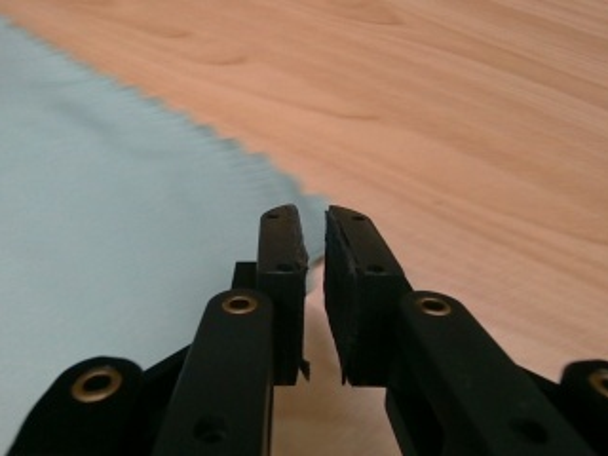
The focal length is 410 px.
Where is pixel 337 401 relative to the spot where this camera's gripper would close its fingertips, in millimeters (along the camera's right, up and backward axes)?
(8, -41, 0)

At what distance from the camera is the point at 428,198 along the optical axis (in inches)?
5.82

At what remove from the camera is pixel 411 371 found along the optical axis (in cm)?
7.0

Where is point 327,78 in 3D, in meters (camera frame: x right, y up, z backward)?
(0.010, 0.064, -0.177)

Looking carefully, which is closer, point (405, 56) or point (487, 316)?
point (487, 316)

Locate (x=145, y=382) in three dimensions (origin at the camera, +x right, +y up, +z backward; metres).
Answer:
(-0.023, -0.023, -0.059)

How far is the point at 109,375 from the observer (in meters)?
0.058

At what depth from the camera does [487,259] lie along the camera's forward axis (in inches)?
5.39

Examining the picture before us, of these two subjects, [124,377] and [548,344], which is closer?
[124,377]

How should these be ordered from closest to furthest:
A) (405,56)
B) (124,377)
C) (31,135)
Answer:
(124,377)
(31,135)
(405,56)

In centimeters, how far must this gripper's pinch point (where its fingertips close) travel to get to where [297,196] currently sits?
3.6

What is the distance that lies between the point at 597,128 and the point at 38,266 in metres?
0.211

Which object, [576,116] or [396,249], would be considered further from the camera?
[576,116]

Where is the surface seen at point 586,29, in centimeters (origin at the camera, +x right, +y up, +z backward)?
(13.1, 9.2, -20.0)

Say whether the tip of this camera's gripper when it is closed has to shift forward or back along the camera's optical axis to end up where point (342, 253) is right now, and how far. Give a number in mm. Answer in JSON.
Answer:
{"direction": "back", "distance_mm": 27}

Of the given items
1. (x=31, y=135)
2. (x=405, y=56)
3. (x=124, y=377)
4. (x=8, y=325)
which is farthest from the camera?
(x=405, y=56)

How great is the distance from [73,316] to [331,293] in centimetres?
8.1

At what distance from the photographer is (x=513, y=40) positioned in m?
0.194

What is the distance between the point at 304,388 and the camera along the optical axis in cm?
11.4

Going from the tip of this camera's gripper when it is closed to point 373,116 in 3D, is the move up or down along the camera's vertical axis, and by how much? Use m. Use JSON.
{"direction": "up", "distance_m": 0.051}

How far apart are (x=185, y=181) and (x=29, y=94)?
0.279ft

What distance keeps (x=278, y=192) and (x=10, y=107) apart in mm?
118

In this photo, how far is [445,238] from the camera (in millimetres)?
140

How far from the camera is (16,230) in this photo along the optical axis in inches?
5.23

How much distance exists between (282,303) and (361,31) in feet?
0.526

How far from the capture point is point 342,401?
0.370 ft

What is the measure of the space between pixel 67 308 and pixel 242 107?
0.098 meters
